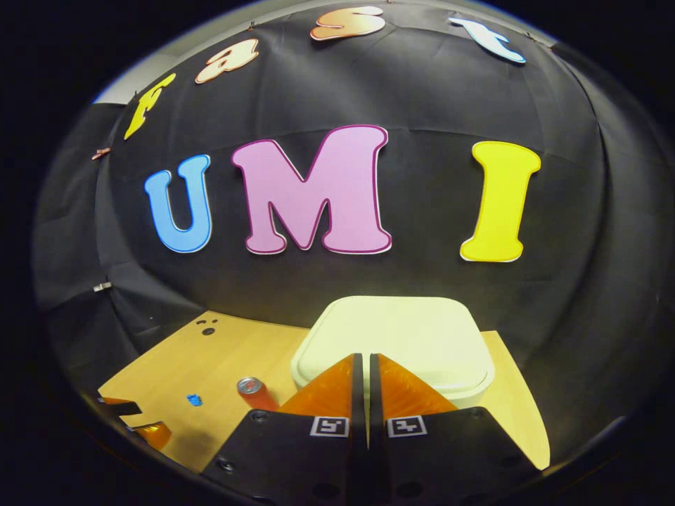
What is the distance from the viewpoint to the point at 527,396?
0.257 m

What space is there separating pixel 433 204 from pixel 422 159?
4.03 inches

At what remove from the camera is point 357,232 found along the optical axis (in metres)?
0.467

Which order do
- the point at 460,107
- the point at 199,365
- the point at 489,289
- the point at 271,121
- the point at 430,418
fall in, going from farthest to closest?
the point at 199,365
the point at 489,289
the point at 271,121
the point at 460,107
the point at 430,418

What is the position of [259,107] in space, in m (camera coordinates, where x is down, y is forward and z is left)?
(-0.375, 0.390, 0.191)

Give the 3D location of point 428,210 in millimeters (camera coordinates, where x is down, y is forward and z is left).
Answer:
(-96, 410, -176)

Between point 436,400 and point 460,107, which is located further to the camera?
point 460,107

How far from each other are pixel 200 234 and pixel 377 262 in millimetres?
497

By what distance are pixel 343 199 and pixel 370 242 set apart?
0.117 meters

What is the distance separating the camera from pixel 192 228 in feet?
1.832

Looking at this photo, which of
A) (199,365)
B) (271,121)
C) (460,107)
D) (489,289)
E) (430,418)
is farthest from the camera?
(199,365)

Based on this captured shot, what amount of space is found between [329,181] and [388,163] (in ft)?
0.402

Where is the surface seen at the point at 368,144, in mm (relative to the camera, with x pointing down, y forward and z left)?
(-234, 381, -53)

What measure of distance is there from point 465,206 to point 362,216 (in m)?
0.209

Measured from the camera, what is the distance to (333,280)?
1.777ft

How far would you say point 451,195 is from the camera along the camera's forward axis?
384 millimetres

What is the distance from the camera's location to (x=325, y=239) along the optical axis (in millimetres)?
493

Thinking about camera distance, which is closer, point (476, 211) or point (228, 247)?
point (476, 211)

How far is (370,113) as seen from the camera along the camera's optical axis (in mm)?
354

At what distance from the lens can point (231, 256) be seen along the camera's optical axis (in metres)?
0.588

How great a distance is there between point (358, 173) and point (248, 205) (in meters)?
0.270

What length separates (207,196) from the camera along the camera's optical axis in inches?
20.23

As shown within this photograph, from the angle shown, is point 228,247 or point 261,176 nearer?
point 261,176
